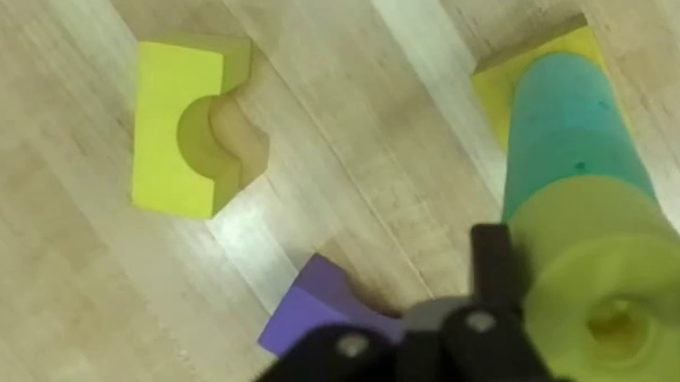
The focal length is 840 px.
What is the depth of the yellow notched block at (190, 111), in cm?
36.9
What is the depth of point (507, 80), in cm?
32.4
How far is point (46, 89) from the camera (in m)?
0.405
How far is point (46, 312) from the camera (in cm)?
44.3
